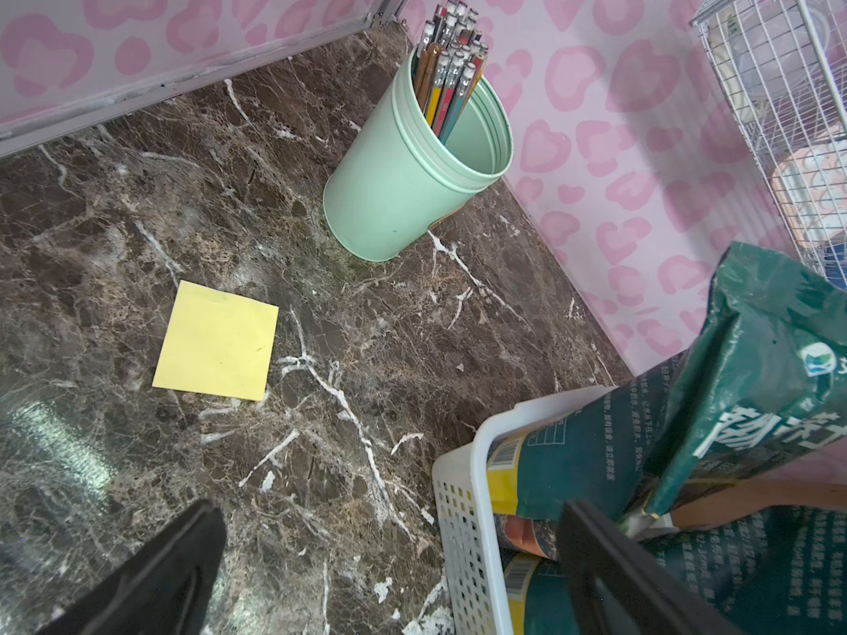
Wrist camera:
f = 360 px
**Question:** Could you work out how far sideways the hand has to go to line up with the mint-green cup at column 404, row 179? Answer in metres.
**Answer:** 0.011 to the right

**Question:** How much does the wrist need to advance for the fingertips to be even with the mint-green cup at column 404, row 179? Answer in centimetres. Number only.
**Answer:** 23.3

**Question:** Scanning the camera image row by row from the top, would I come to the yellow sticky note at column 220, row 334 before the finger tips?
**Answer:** yes

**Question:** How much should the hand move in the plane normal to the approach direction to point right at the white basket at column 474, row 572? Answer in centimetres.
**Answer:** 6.7 to the right, then 20.7 down

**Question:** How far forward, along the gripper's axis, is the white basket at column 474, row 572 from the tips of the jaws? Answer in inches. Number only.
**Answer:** 4.1

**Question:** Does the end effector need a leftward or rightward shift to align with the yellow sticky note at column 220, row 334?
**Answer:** left

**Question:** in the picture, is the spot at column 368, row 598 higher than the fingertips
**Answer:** no

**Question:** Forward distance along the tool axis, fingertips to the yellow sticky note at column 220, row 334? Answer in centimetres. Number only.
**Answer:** 18.2

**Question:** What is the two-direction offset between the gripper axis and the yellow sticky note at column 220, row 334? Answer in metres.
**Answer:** 0.134 to the left, then 0.050 down

